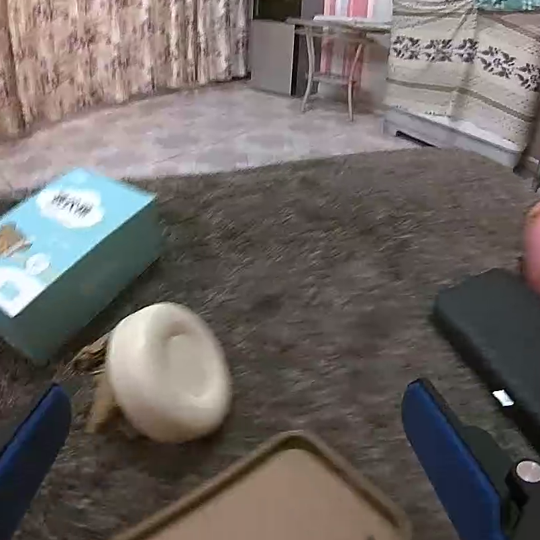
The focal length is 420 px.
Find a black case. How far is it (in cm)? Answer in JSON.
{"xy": [536, 373], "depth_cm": 17.5}
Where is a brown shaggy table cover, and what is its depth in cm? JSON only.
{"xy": [300, 260], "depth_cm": 26.1}
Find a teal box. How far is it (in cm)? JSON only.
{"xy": [60, 260], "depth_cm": 19.6}
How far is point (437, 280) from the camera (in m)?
0.250
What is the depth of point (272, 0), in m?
2.242
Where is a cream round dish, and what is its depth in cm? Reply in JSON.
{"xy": [171, 373], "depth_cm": 16.3}
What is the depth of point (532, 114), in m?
1.431
